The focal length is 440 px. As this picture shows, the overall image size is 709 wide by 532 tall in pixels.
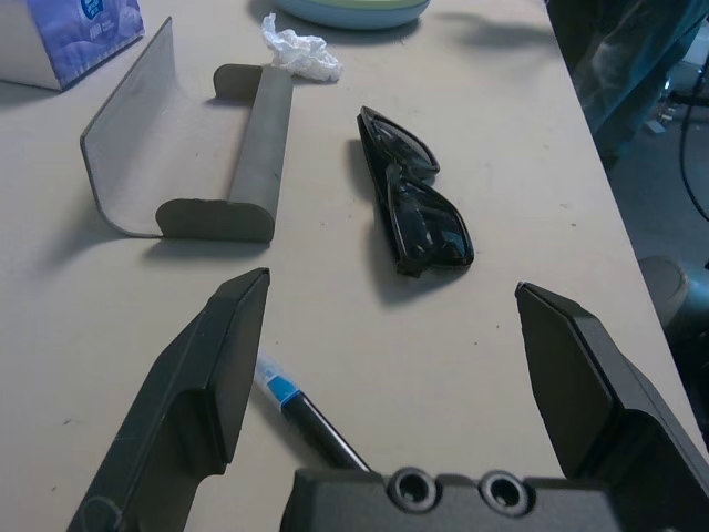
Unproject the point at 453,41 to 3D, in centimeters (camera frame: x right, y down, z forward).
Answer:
(11.1, -24.7, 47.3)

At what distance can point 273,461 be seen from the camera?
6.54 inches

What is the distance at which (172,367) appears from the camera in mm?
83

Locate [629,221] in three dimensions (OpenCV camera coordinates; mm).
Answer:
(961, -162, 1496)

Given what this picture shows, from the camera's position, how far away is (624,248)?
0.897 ft

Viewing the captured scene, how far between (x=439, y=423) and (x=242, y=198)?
0.474 feet

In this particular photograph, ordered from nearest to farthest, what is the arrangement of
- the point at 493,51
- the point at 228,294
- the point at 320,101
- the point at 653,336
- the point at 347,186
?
1. the point at 228,294
2. the point at 653,336
3. the point at 347,186
4. the point at 320,101
5. the point at 493,51

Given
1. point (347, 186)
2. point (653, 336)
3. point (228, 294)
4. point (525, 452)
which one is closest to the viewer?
point (228, 294)

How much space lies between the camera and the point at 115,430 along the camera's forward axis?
16.9cm

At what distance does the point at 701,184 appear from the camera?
1678mm

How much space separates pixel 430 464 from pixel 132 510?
13.2 centimetres

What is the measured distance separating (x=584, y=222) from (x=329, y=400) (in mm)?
211

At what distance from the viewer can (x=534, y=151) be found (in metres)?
0.341

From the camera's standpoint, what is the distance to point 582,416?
0.292 feet

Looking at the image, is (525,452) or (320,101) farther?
(320,101)

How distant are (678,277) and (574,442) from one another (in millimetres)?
470

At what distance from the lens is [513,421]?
187mm

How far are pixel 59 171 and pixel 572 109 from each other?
16.17 inches

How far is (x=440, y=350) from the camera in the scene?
0.207 m

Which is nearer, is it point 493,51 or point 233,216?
point 233,216

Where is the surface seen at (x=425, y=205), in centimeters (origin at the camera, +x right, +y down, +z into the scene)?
(4.3, -3.7, 25.7)

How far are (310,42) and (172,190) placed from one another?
0.196 m

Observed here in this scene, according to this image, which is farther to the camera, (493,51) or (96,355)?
(493,51)
